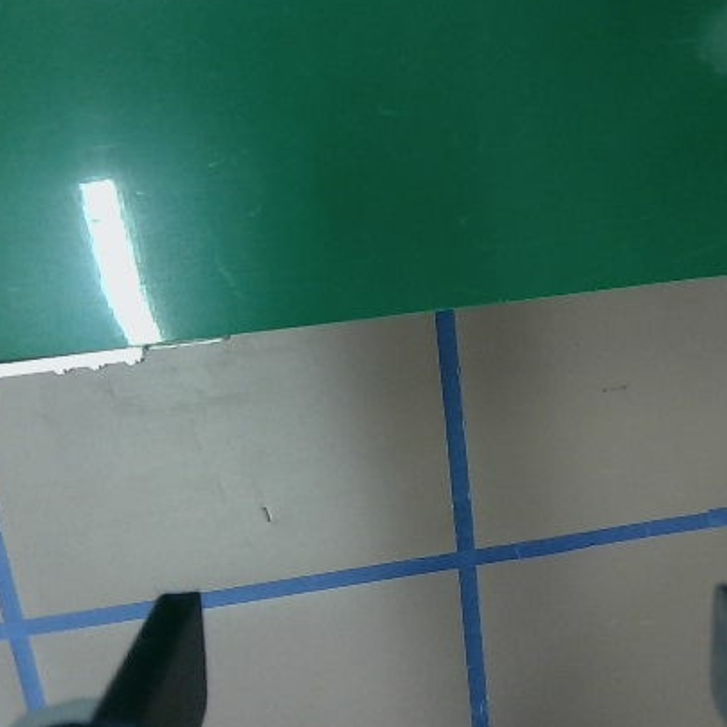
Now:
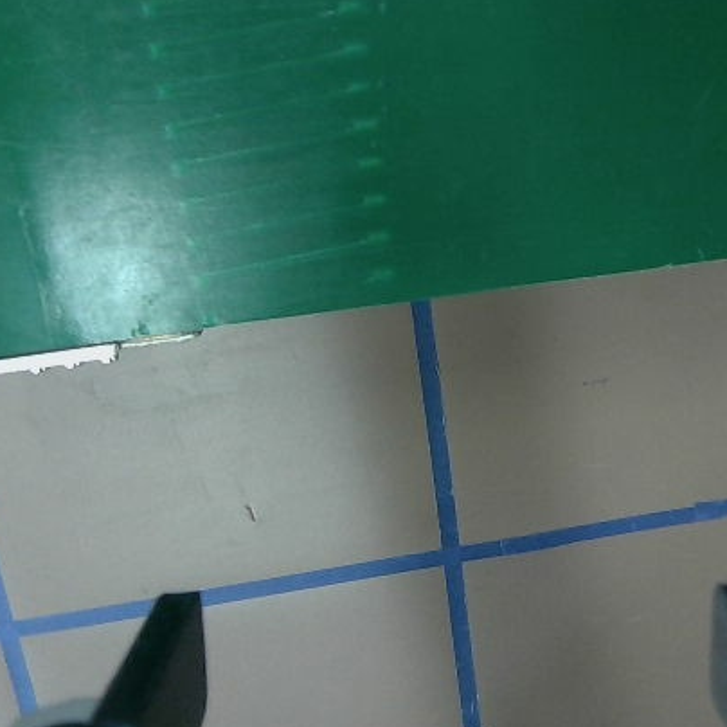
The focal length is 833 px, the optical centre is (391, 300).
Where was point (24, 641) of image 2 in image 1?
[33, 640]
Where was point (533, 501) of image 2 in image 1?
[548, 505]
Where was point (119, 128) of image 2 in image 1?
[150, 128]
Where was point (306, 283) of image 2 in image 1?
[335, 288]
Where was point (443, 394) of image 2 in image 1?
[462, 399]
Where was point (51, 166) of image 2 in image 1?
[79, 165]
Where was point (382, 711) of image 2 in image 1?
[392, 712]
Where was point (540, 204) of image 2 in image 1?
[572, 213]
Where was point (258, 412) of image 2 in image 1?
[276, 414]
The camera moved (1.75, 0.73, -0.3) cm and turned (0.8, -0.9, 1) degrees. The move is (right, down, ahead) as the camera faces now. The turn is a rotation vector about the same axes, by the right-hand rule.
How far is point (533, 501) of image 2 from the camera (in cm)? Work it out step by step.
In image 1: (548, 505)
Lens distortion: small
With the camera's turn undone = (548, 505) rotated by (-0.8, 0.9, -1) degrees = (566, 515)
Parallax in x = 566 - 533 = 33 px
Pixels from centre = 566 - 391 = 175 px
Depth = (focal length * move right - pixels from centre * move ahead) / parallax = (833 * 1.75 - 175 * (-0.3)) / 33 = (1457.75 - (-52.5)) / 33 = 1510.25 / 33 = 45.8 cm
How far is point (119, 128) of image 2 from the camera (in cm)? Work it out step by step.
In image 1: (150, 128)
Lens distortion: small
With the camera's turn undone = (150, 128) rotated by (-0.8, 0.9, -1) degrees = (162, 145)
Parallax in x = 162 - 119 = 43 px
Pixels from centre = 162 - 391 = -229 px
Depth = (focal length * move right - pixels from centre * move ahead) / parallax = (833 * 1.75 - (-229) * (-0.3)) / 43 = (1457.75 - 68.7) / 43 = 1389.05 / 43 = 32.3 cm
